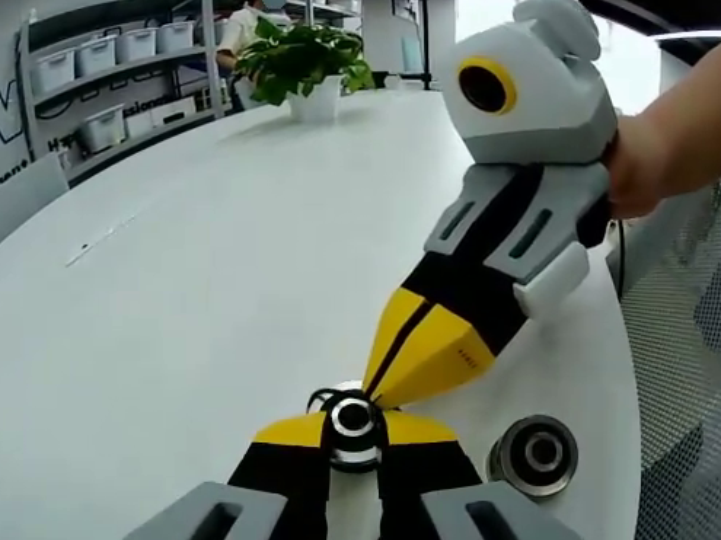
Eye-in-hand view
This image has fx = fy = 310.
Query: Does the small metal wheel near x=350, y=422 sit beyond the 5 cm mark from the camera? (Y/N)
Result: Y
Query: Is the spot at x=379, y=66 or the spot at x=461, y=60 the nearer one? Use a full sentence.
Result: Measured from the camera, the closer of the spot at x=379, y=66 and the spot at x=461, y=60 is the spot at x=461, y=60.
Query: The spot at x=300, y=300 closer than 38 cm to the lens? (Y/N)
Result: Y
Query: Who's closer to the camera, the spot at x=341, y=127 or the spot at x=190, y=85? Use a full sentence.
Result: From the camera's viewpoint, the closer of the spot at x=341, y=127 and the spot at x=190, y=85 is the spot at x=341, y=127.
